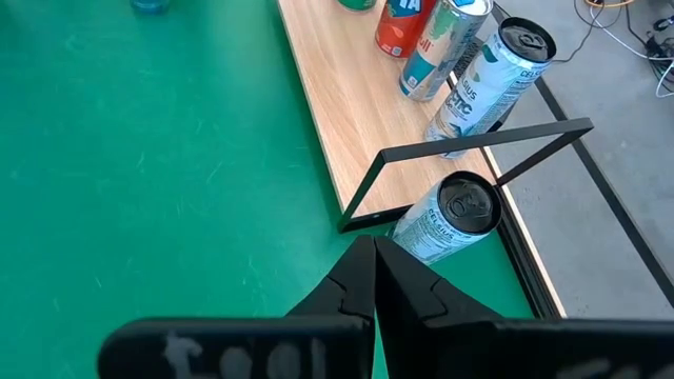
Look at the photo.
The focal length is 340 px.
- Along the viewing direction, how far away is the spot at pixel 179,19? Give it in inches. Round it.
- 19 inches
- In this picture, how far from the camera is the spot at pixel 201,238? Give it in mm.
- 370 millimetres
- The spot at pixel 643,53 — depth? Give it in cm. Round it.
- 216 centimetres
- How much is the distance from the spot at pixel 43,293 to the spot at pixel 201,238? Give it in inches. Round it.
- 6 inches
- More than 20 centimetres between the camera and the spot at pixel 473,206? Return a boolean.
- True
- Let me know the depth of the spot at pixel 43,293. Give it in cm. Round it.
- 32 centimetres
